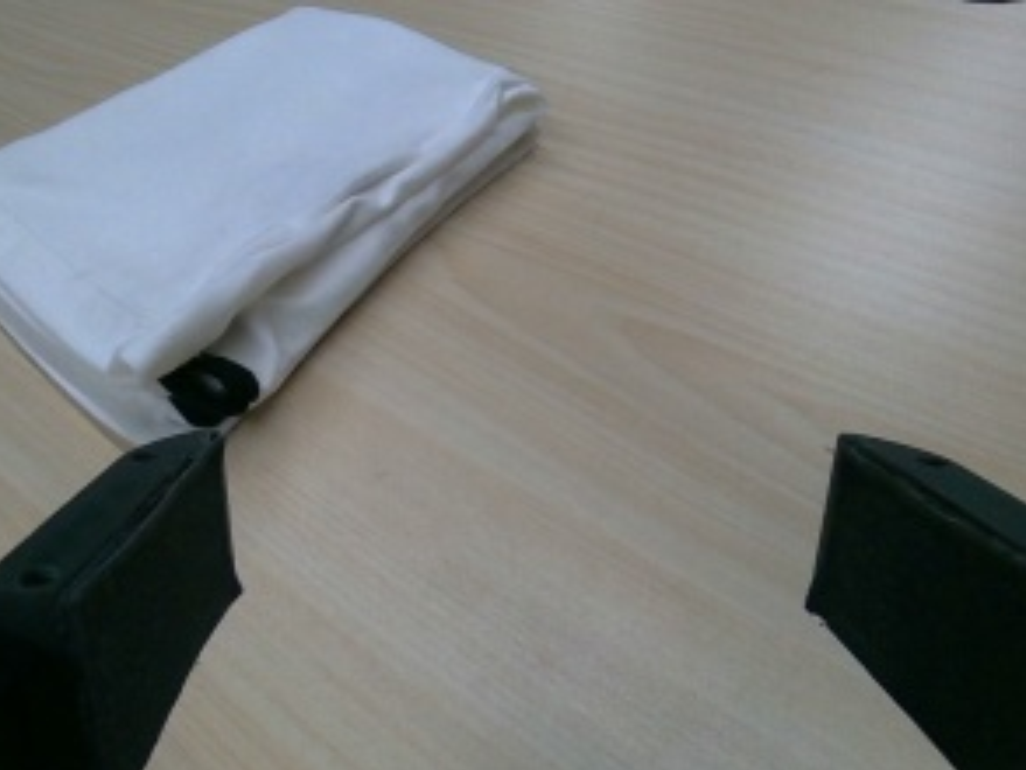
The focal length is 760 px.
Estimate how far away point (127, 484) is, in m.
0.08
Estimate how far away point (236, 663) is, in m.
0.17
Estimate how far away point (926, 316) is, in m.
0.21
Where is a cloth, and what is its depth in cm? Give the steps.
Location: (176, 229)
Opposite edges: (7, 332), (528, 82)
Apparent size = √((528 − 7)² + (332 − 82)²) = 578 px
Physical size ≈ 19.4 cm
Depth = focal length × physical size ÷ apparent size = 760 × 19.4 ÷ 578 = 25.5 cm
